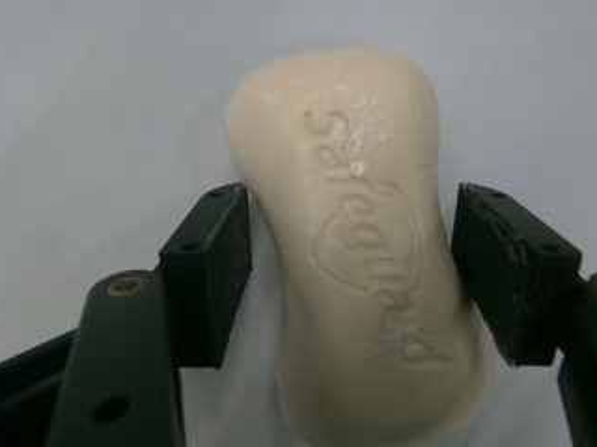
Q: I'd like the distance from the camera to point (411, 153).
A: 0.086 m
Q: which one is more distant point (340, 136) or point (155, 325)
A: Point (340, 136)
Q: Depth-wise, point (49, 386) or point (40, 81): which comes first?
A: Point (49, 386)
Q: How far into the scene is point (500, 127), counting from the camera?
A: 0.117 m
